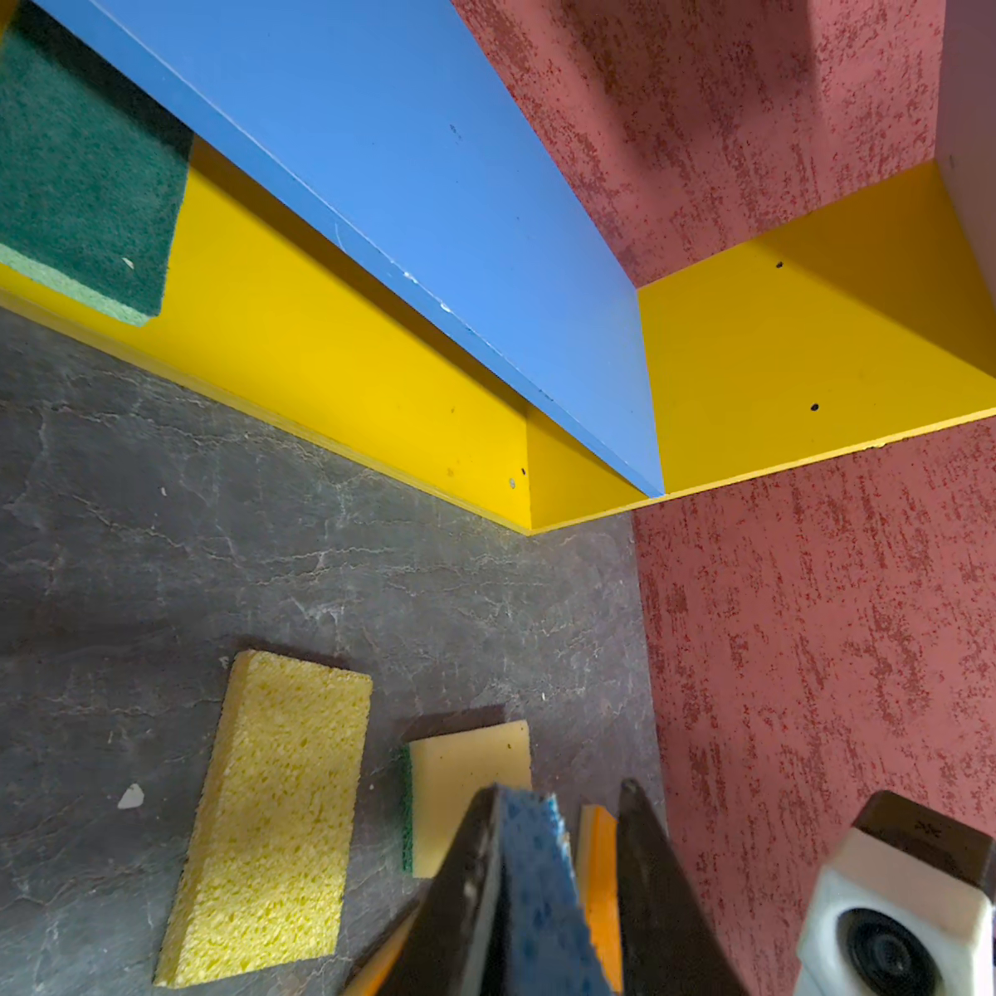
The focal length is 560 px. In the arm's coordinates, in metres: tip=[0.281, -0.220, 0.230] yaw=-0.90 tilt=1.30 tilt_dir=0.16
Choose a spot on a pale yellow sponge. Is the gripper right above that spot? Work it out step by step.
Pale yellow sponge: pixel (259, 900)
Going straight down, the gripper lands at: (539, 819)
Offset right in the image ≈ 0.098 m, after correcting for the viewing angle (in raw pixels, the point is left of the landing spot)
Offset up in the image ≈ -0.021 m
Image right, in the arm's axes = (cos(yaw), sin(yaw)) = (cos(-0.90), sin(-0.90)) = (0.622, -0.783)
Image up, in the arm's axes = (-sin(yaw), cos(yaw)) = (0.783, 0.622)
Move = offset right × image right + offset up × image up = 0.098 × (0.622, -0.783) + (-0.021) × (0.783, 0.622) = (0.045, -0.090) m
Target = tip + move = (0.281, -0.220) + (0.045, -0.090) = (0.326, -0.310) m
Length of the move = √(0.045² + (-0.090)²) = 0.101 m
Lined up (within 0.02 m)? 0.101 ≥ 0.02, so no
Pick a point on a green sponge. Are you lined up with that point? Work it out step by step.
Green sponge: pixel (65, 184)
Going straight down, the gripper lands at: (539, 819)
Offset right in the image ≈ -0.072 m
Offset up in the image ≈ 0.214 m
Image right, in the arm's axes = (cos(yaw), sin(yaw)) = (cos(-0.90), sin(-0.90)) = (0.622, -0.783)
Image up, in the arm's axes = (-sin(yaw), cos(yaw)) = (0.783, 0.622)
Move = offset right × image right + offset up × image up = -0.072 × (0.622, -0.783) + 0.214 × (0.783, 0.622) = (0.123, 0.189) m
Target = tip + move = (0.281, -0.220) + (0.123, 0.189) = (0.404, -0.031) m
Length of the move = √(0.123² + 0.189²) = 0.225 m
Lined up (within 0.02 m)? 0.225 ≥ 0.02, so no
